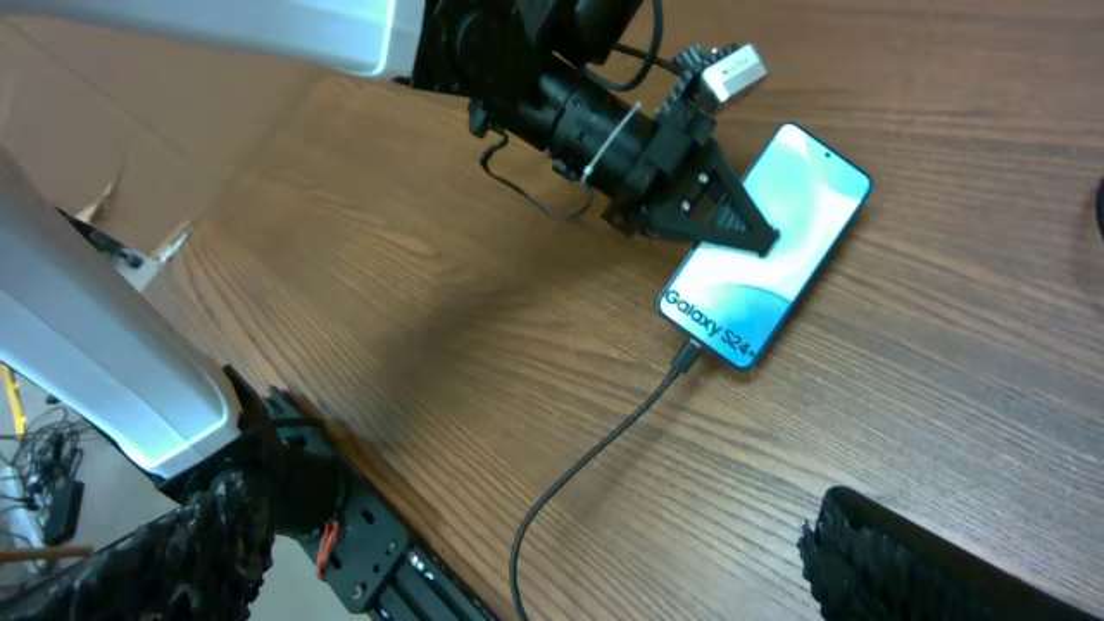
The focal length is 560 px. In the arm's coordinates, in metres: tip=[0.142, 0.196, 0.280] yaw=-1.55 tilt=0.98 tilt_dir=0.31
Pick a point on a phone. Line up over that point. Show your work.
Phone: at (730, 295)
Spot straight below the gripper: (742, 580)
Offset right in the picture ~ 0.022 m, ignoring height (the point only appears left of the landing spot because of the viewpoint)
Offset up in the picture ~ 0.168 m
Picture right, in the arm's axes = (cos(yaw), sin(yaw)) = (cos(-1.55), sin(-1.55)) = (0.021, -1.000)
Picture up, in the arm's axes = (-sin(yaw), cos(yaw)) = (1.000, 0.021)
Move = offset right * picture right + offset up * picture up = 0.022 * (0.021, -1.000) + 0.168 * (1.000, 0.021) = (0.168, -0.018) m
New position = tip + move = (0.142, 0.196) + (0.168, -0.018) = (0.310, 0.178) m
Distance to move = sqrt(0.168**2 + (-0.018)**2) = 0.169 m
Lined up before moving (within 0.02 m)? 0.169 >= 0.02, so no
